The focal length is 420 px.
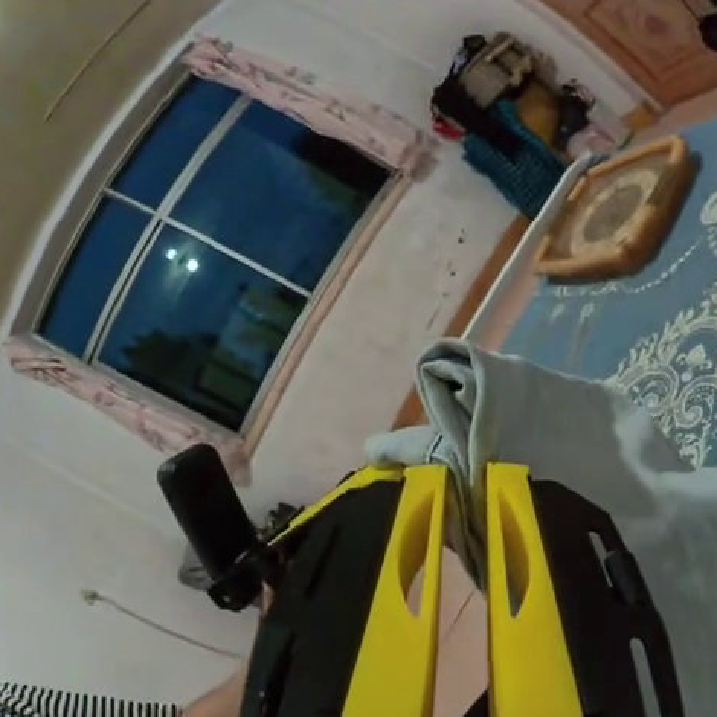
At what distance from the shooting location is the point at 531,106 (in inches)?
115.89

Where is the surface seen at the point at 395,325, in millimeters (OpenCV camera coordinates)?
(303, -279, 3608)

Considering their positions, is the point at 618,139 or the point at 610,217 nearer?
the point at 610,217

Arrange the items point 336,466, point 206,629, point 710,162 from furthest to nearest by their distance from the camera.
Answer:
point 336,466, point 206,629, point 710,162

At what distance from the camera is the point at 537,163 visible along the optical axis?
10.442 ft

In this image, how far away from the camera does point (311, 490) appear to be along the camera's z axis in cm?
358.0

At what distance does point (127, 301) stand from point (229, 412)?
142.9 centimetres

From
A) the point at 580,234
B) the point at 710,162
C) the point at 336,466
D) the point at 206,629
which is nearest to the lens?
the point at 710,162

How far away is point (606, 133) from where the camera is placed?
9.107ft

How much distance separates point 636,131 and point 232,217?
3.358 metres

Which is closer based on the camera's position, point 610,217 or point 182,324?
point 610,217

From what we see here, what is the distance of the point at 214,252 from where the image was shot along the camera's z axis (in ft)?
12.484

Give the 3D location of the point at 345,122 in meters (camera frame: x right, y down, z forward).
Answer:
(-0.188, -1.993, 3.473)

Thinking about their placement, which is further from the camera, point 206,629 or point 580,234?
point 206,629

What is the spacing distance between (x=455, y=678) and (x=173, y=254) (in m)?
3.898

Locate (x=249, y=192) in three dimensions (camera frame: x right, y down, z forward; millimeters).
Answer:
(-1000, -1493, 3799)

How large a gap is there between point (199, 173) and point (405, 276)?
2.134m

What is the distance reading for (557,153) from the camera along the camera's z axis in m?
3.039

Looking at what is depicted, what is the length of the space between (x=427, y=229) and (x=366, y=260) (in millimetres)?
580

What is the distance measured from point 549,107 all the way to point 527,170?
0.554m

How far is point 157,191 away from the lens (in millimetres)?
3786

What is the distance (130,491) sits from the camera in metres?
3.448

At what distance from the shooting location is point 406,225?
142.79 inches
